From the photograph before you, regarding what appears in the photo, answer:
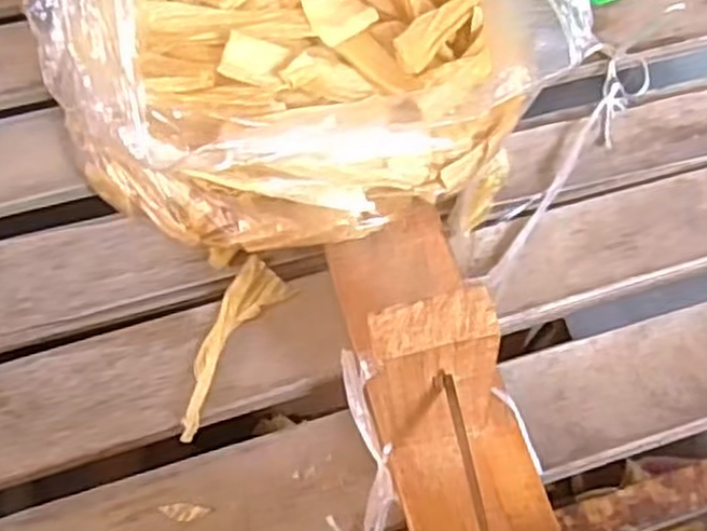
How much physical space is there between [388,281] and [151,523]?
15.2 cm

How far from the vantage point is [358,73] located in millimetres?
385

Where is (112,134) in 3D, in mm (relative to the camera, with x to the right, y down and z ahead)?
(-83, -45, 286)

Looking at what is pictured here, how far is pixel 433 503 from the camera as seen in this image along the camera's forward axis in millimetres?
343

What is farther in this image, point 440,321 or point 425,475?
point 425,475

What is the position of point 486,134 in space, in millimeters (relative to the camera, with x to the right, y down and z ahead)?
(64, -63, 391)

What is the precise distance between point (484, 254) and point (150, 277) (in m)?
0.17

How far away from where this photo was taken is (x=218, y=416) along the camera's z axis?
38.2 cm

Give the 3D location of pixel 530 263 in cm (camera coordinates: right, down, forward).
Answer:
(9.2, -0.1, 42.2)

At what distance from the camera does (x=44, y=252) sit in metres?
0.43

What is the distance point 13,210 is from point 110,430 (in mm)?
139

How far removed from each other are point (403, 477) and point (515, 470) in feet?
0.16

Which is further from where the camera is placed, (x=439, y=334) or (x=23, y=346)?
(x=23, y=346)

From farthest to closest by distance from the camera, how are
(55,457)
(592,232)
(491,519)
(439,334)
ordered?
(592,232) → (55,457) → (491,519) → (439,334)

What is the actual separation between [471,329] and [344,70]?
16.8cm

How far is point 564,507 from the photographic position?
1.208 feet

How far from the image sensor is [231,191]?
37.1cm

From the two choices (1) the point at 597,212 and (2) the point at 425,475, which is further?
(1) the point at 597,212

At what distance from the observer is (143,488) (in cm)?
37.3

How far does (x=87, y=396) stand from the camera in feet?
1.29

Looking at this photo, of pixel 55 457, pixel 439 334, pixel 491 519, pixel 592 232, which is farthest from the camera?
pixel 592 232

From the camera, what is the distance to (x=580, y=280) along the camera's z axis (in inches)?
16.33

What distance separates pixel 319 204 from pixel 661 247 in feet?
0.60
